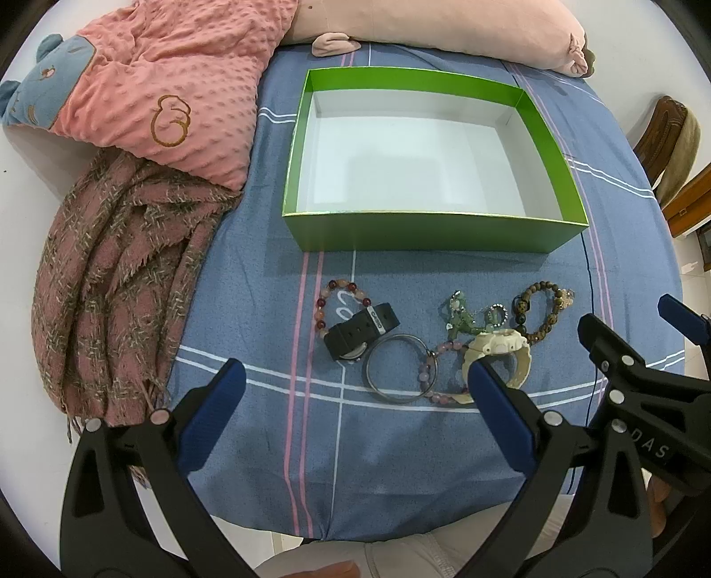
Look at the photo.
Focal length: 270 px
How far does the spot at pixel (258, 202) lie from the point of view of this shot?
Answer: About 277 mm from the camera.
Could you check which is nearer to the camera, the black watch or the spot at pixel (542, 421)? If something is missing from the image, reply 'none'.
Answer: Closer: the spot at pixel (542, 421)
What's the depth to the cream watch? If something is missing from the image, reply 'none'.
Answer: The cream watch sits about 192 mm away.
